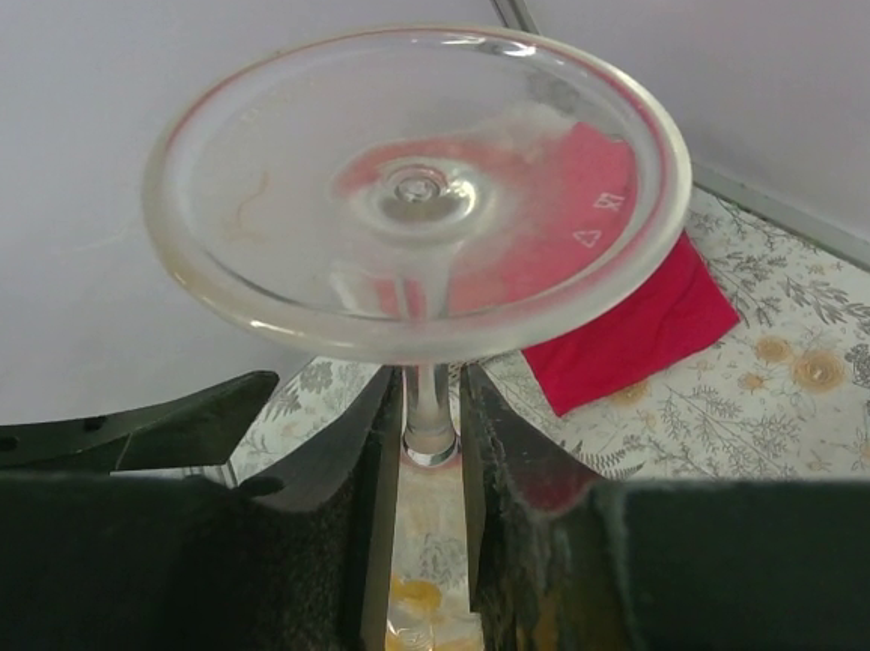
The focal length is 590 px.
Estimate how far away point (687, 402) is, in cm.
57.5
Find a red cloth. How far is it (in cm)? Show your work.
Position in the image: (679, 311)
Opposite edges: (548, 398), (712, 278)
Apparent span = sqrt((712 - 548)^2 + (398 - 278)^2) = 203 px
Actual span ≈ 21.0 cm
Distance = focal length * actual span / apparent span = 590 * 21.0 / 203 = 61.0 cm
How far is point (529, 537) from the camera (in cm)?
4.6
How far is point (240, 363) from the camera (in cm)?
89.1
